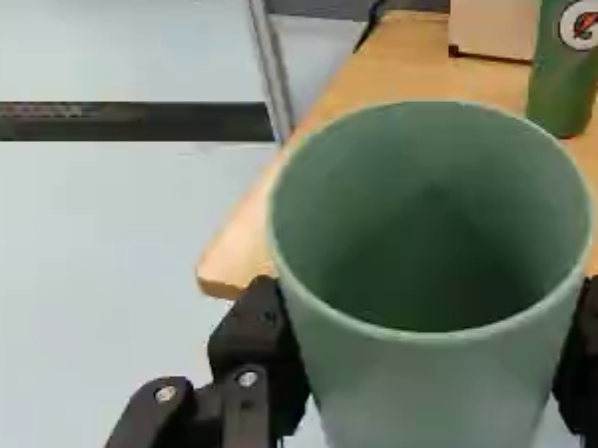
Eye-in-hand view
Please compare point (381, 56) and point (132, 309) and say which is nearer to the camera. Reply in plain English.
Of point (381, 56) and point (132, 309), the shallower in depth is point (381, 56).
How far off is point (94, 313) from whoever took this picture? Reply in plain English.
The estimated depth of point (94, 313) from the camera is 1.36 m.
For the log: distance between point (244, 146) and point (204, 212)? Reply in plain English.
Measured in 3D, the distance from point (244, 146) to point (204, 212) is 0.33 m.
